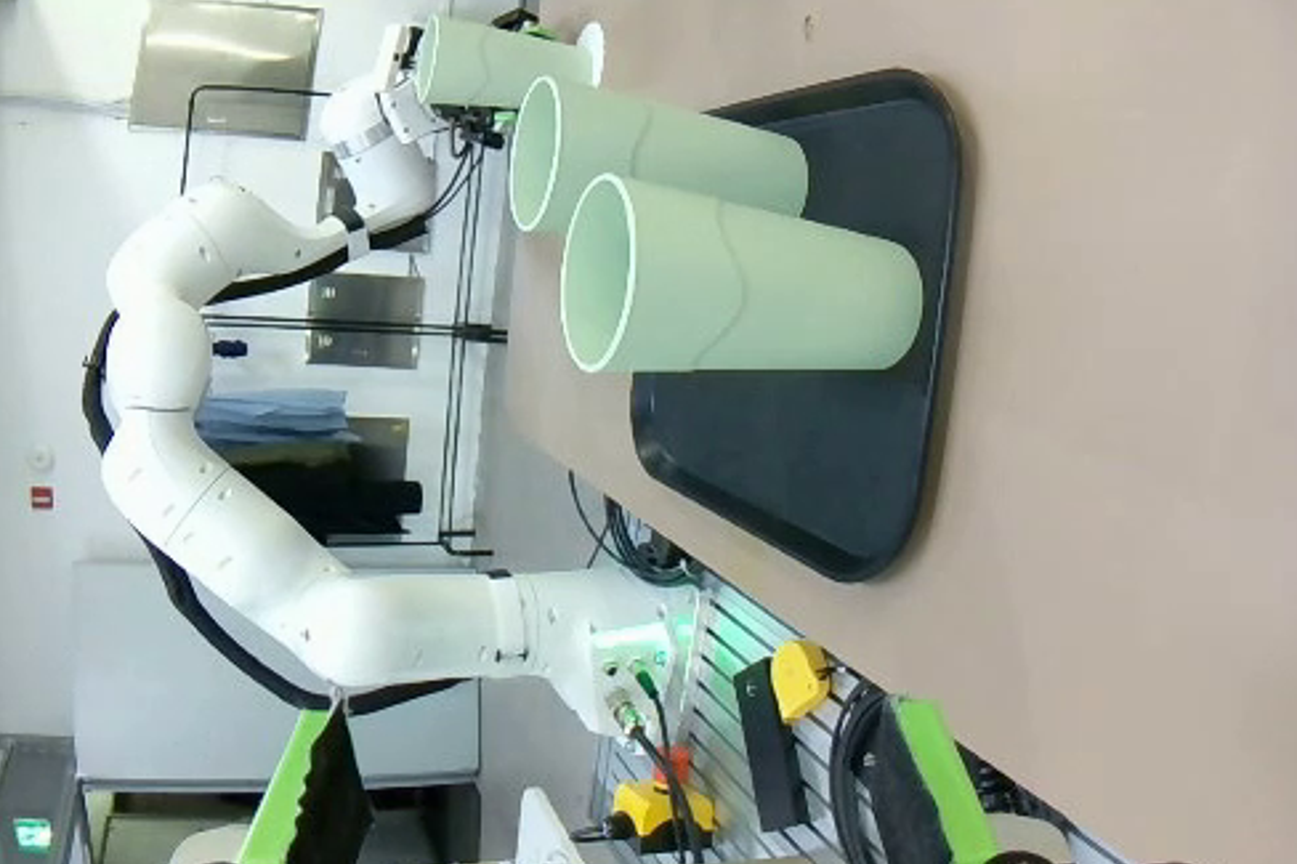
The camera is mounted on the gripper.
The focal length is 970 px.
Input: For moving the black tray @ x=809, y=458 to the cup, state the direction in the image: up or down.
Output: up
Input: With fingers that open to 0.034 metres, is the cup too wide for the gripper to close around it? Write 1 for yes and 0 for no.
Output: 1
